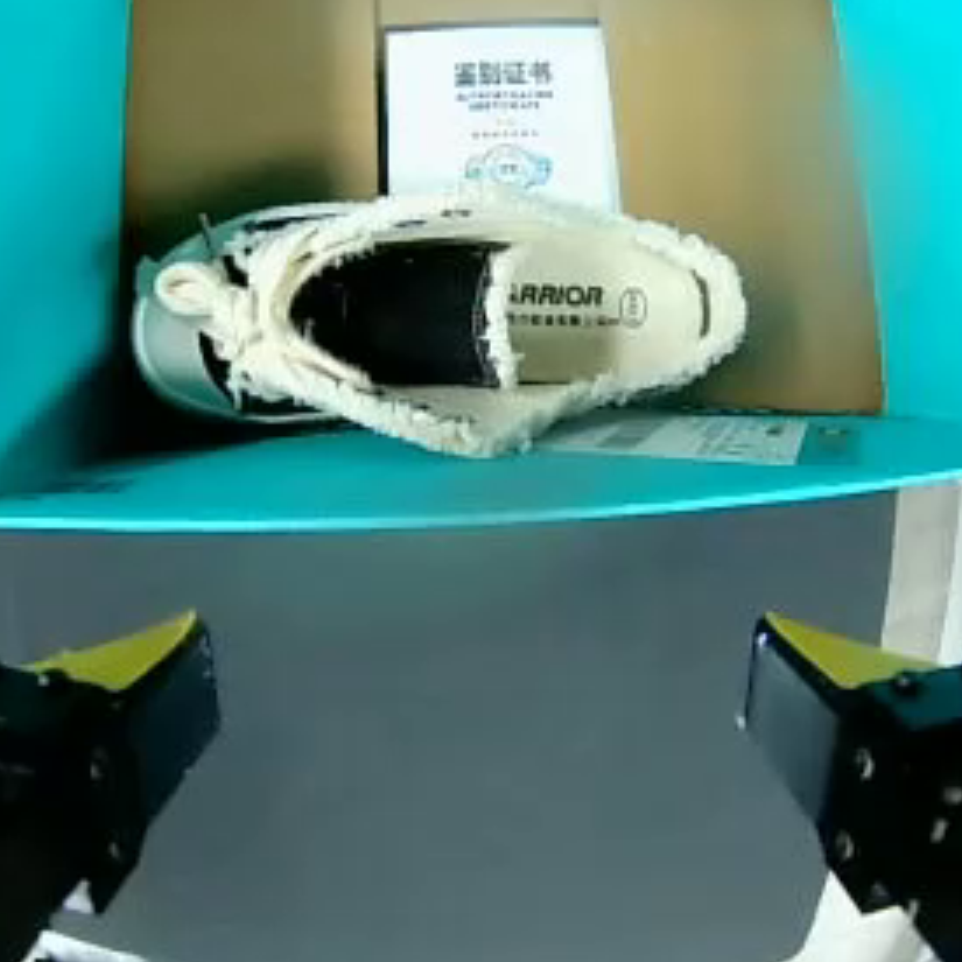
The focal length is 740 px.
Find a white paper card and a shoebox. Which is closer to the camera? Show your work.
White paper card: at (501, 103), depth ≈ 34.5 cm
Shoebox: at (29, 173), depth ≈ 25.2 cm
Compare the depths: 25.2 < 34.5
Closer: shoebox
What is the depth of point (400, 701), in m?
0.351
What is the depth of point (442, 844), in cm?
35.3
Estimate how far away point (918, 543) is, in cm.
102.1
